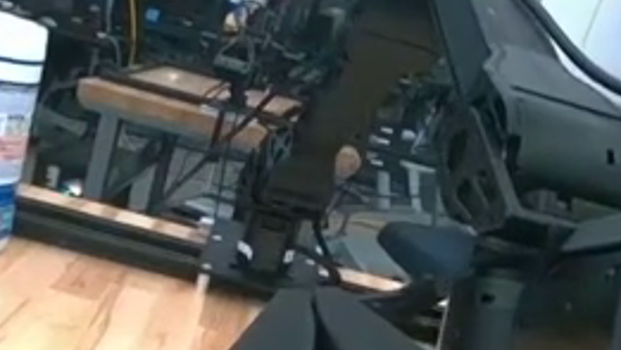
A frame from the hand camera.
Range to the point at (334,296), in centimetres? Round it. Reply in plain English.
The range from the camera to the point at (334,296) is 10 cm.
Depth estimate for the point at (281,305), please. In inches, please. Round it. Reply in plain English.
The distance from the camera to the point at (281,305) is 4 in.
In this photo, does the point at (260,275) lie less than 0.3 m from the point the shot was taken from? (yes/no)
no
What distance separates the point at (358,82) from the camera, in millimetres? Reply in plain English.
The depth of the point at (358,82) is 582 mm.
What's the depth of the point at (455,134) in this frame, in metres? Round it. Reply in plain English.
The point at (455,134) appears at a camera distance of 0.34 m.
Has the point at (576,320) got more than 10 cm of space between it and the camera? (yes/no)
yes
